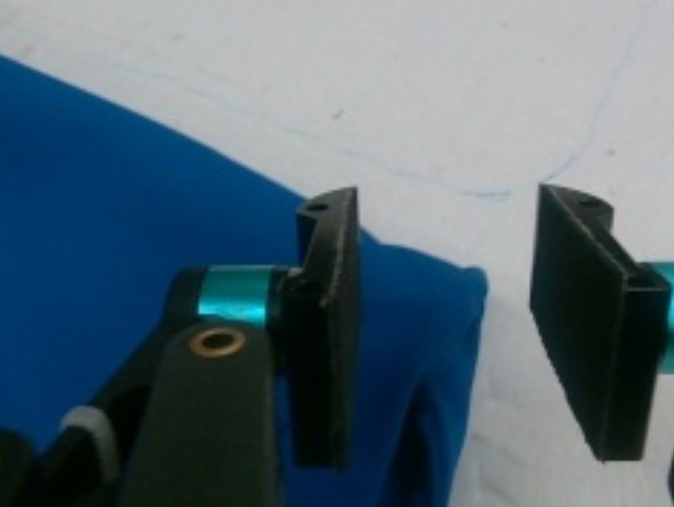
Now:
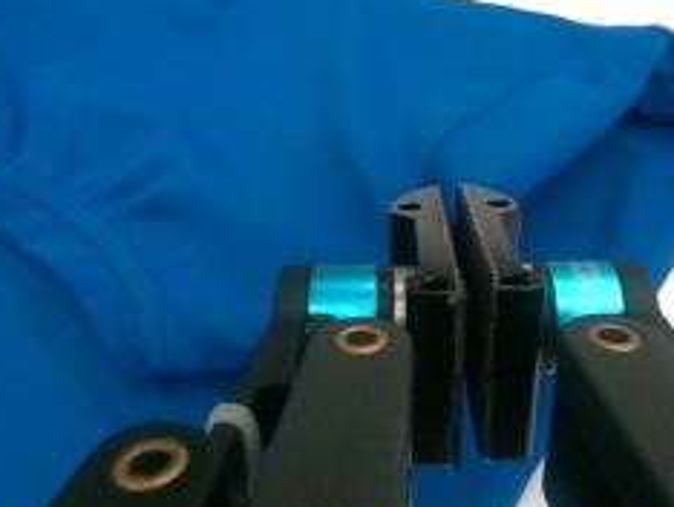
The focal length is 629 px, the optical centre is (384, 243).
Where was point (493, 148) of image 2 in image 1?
out of view
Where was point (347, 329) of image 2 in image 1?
on the gripper
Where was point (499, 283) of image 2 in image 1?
on the gripper
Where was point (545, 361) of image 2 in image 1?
on the gripper
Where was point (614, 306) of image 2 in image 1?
on the gripper
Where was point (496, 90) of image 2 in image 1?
hidden
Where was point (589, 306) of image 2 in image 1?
on the gripper
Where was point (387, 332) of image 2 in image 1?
on the gripper
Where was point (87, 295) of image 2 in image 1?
out of view
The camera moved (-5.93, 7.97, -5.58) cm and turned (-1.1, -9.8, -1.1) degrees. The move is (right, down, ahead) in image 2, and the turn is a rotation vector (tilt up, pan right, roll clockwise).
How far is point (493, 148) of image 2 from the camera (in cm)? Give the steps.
Same point in image 1: out of view, so can't triangulate
Depth by eye ≈ 18.6 cm
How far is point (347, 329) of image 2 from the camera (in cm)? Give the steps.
Same point in image 1: it moves with the camera, so can't triangulate
Depth by eye ≈ 7.5 cm
